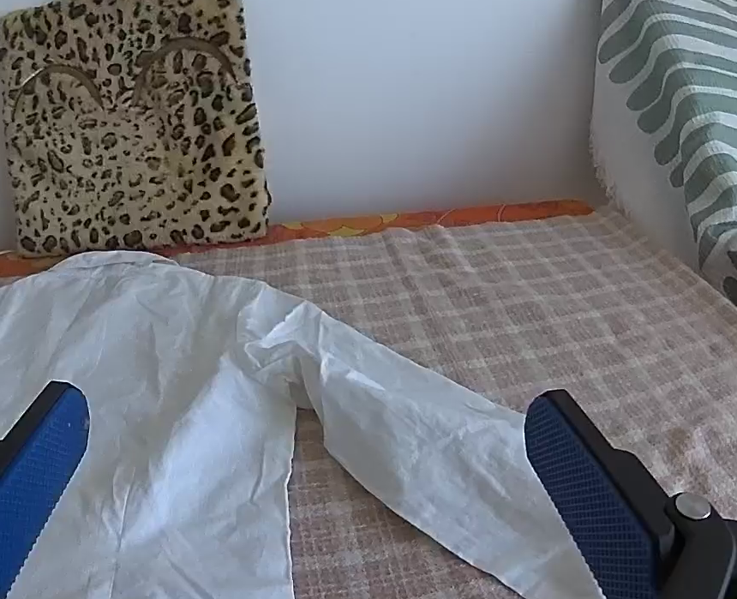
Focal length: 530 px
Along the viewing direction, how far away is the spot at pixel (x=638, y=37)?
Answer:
64.2 cm
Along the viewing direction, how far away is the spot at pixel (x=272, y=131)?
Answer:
70.1 cm
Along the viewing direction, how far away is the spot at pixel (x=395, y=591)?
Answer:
28.2 cm
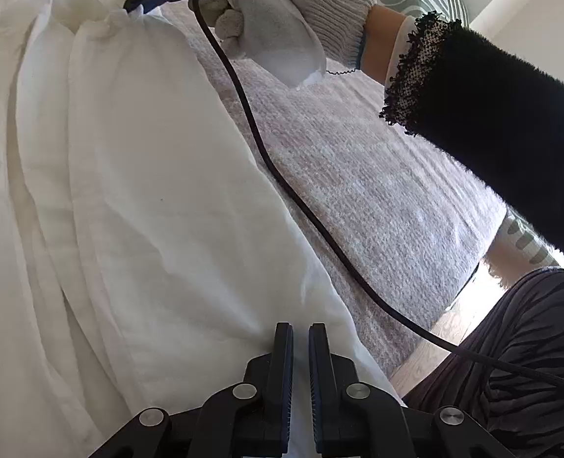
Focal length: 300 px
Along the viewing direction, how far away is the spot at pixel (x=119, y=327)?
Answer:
8.8 cm
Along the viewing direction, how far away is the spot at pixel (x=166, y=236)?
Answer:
11.6 cm
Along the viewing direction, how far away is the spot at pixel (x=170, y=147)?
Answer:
14.3 cm
